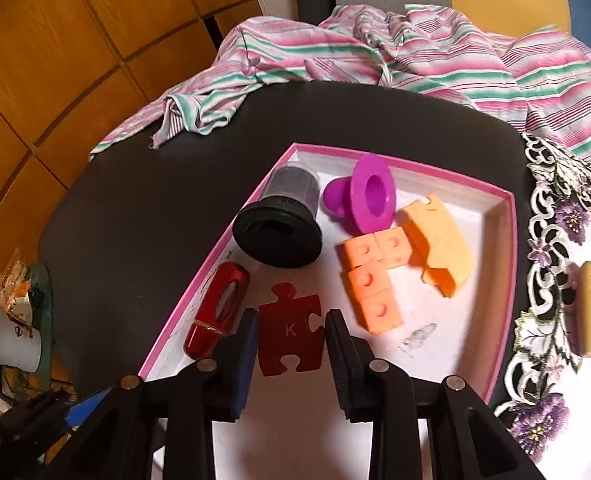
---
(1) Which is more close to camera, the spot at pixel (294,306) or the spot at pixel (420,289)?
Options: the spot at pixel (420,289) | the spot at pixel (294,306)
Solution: the spot at pixel (294,306)
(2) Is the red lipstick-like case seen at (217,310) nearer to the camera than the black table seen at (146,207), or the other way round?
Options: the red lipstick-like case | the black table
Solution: the red lipstick-like case
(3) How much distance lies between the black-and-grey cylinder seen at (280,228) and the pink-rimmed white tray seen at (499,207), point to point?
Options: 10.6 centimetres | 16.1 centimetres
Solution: 16.1 centimetres
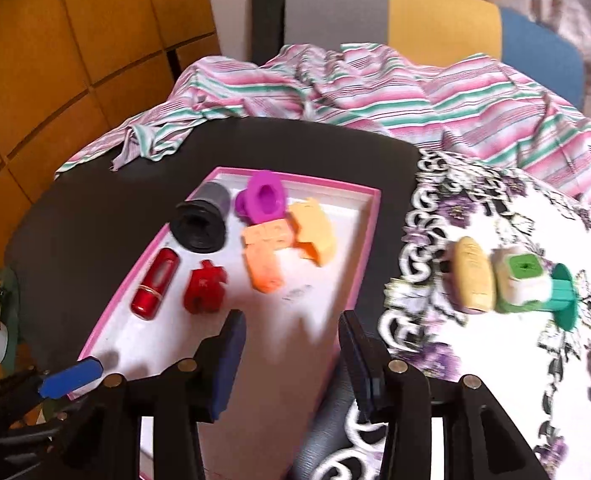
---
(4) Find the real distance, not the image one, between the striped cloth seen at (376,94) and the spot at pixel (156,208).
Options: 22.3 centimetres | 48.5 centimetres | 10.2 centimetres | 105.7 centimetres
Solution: 48.5 centimetres
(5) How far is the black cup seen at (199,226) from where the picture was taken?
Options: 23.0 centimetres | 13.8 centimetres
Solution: 23.0 centimetres
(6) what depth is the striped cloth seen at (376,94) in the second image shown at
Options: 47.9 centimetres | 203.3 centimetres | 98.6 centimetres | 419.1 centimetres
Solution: 47.9 centimetres
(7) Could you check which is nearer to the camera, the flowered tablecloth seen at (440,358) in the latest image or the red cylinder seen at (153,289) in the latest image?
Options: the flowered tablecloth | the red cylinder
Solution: the flowered tablecloth
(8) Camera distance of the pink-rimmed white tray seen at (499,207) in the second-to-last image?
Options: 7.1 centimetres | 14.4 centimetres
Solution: 14.4 centimetres
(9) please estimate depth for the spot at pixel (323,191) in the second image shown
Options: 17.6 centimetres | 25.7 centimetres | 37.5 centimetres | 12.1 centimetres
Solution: 25.7 centimetres
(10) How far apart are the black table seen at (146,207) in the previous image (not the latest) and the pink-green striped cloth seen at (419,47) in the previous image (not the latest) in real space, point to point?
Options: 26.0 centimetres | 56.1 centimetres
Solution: 56.1 centimetres
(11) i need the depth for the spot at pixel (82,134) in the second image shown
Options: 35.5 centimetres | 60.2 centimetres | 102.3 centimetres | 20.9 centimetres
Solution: 60.2 centimetres
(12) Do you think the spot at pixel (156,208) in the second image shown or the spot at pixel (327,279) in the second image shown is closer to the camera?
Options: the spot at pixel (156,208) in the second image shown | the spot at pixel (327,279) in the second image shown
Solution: the spot at pixel (327,279) in the second image shown
